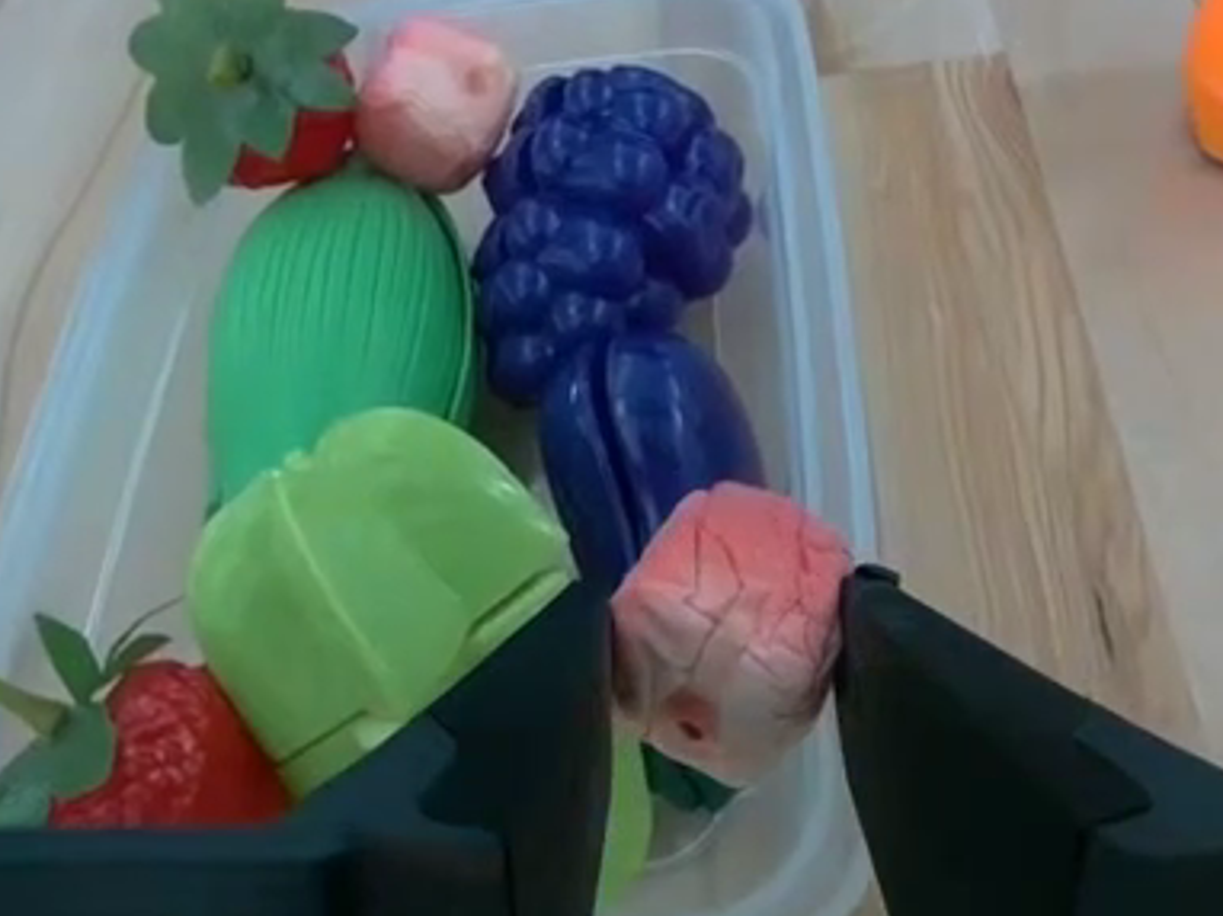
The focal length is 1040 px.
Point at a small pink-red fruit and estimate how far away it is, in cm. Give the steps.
Position in the image: (725, 629)
Endpoints: (667, 753), (793, 501)
Apparent size = sqrt((793 - 667)**2 + (753 - 501)**2) = 282 px
Real size ~ 2.9 cm
Distance from the camera = focal length * real size / apparent size = 1040 * 2.9 / 282 = 10.7 cm
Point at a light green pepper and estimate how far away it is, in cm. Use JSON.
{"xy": [372, 581], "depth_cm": 12.7}
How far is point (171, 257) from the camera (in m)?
0.23
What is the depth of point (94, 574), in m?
0.20
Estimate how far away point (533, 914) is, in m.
0.06
